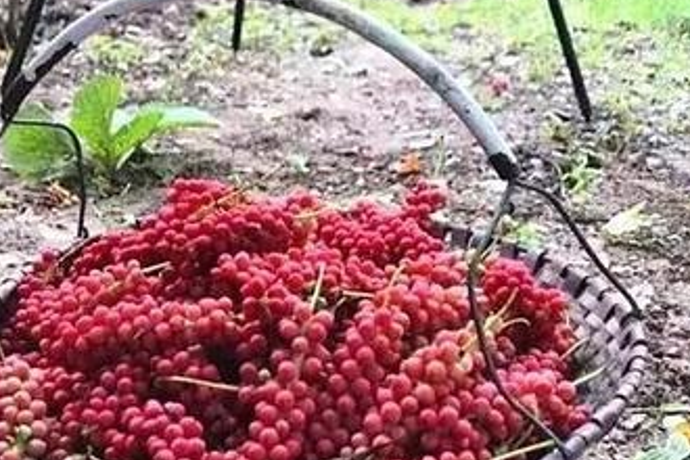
Okay, the pile of red berry versus the green leaf at pixel (153, 126): which one's closer to the camera?
(A) the green leaf
(B) the pile of red berry
B
How long is the leafy plant at pixel (95, 132)?
(A) 0.18 m
(B) 0.39 m
A
Checking: how far is the leafy plant at pixel (95, 132) from my camera right now?
(A) 5.51 m
(B) 2.05 m
(C) 3.36 m
B
